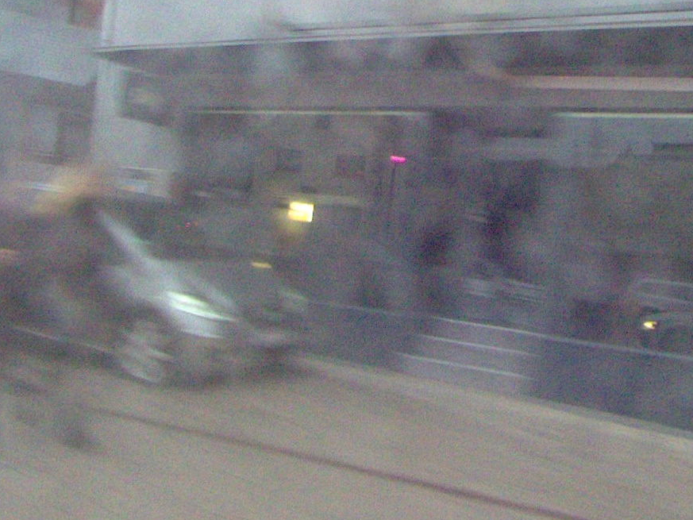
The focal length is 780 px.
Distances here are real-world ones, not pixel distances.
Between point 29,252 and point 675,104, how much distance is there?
5310 mm

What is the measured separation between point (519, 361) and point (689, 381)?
1714 millimetres

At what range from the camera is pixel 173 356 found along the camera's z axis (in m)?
6.57

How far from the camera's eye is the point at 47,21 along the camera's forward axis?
686 inches

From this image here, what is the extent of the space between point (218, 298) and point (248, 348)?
1.62ft

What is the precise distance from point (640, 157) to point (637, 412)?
6014mm

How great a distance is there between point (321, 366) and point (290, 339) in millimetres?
392

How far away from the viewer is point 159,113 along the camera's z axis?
10.3 metres

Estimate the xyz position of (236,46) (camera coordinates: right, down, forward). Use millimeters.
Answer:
(-1140, -2171, 8505)

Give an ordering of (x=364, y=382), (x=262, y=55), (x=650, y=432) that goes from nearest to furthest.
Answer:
(x=650, y=432)
(x=364, y=382)
(x=262, y=55)

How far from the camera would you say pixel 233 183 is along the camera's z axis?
36.4 feet

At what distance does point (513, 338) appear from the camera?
8067mm

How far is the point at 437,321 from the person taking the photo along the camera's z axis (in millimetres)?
8460

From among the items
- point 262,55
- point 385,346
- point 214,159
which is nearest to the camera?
point 385,346

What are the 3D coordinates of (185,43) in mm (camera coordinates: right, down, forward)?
(-1983, -2614, 10152)

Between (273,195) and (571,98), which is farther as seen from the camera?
(273,195)

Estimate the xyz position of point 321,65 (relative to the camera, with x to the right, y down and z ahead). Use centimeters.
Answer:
(-26, -209, 885)

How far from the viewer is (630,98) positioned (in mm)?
6963

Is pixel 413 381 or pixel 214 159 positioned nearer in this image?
pixel 413 381

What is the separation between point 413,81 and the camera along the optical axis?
8.30m

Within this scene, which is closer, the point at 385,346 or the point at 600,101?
the point at 600,101

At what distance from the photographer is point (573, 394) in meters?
7.12

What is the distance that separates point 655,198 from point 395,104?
17.2 feet
